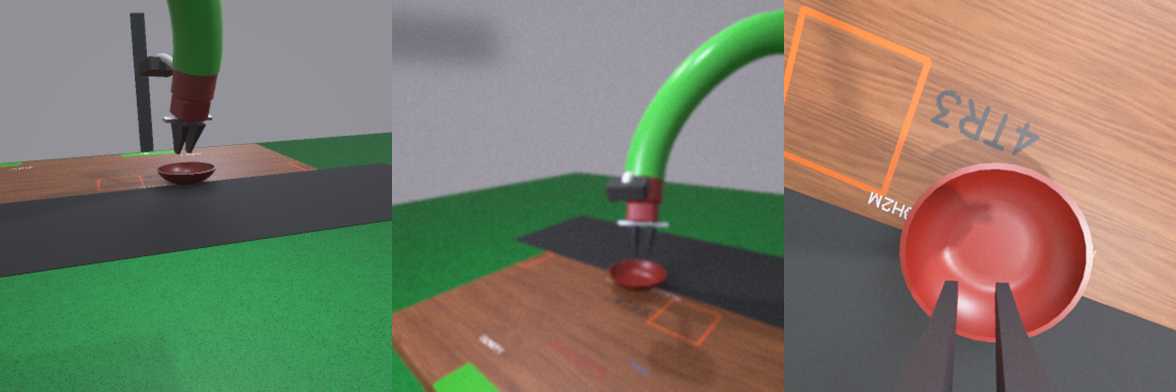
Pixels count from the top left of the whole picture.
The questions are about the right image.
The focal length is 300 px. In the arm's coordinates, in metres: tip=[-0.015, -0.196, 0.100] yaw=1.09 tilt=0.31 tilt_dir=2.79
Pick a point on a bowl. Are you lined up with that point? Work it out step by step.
Bowl: at (997, 244)
Where the gripper would land: (980, 248)
Offset right in the image ≈ 0.009 m
Offset up in the image ≈ 0.004 m
Image right, in the arm's axes = (cos(yaw), sin(yaw)) = (cos(1.09), sin(1.09)) = (0.462, 0.887)
Image up, in the arm's axes = (-sin(yaw), cos(yaw)) = (-0.887, 0.462)
Move = offset right × image right + offset up × image up = 0.009 × (0.462, 0.887) + 0.004 × (-0.887, 0.462) = (0.001, 0.010) m
Target = tip + move = (-0.015, -0.196) + (0.001, 0.010) = (-0.014, -0.186) m
Distance to move = √(0.001² + 0.010²) = 0.010 m
Lined up (within 0.02 m)? 0.010 < 0.02, so yes
